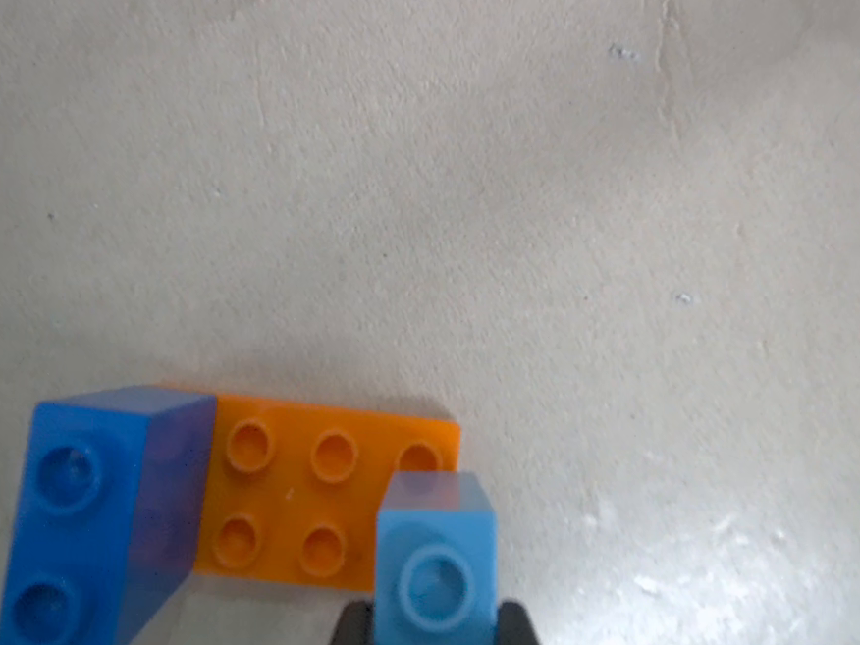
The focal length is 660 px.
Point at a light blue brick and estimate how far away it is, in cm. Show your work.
Location: (438, 557)
Edge pixels: (373, 632), (494, 632)
Size in pixels = 494 - 373 = 121 px
Actual size ≈ 1.5 cm
Distance from the camera = focal length · actual size / size in pixels = 660 · 1.5 / 121 = 8.2 cm
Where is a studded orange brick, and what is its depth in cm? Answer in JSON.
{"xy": [300, 470], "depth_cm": 12.4}
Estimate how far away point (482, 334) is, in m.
0.138
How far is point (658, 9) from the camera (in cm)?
14.9
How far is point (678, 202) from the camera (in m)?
0.144
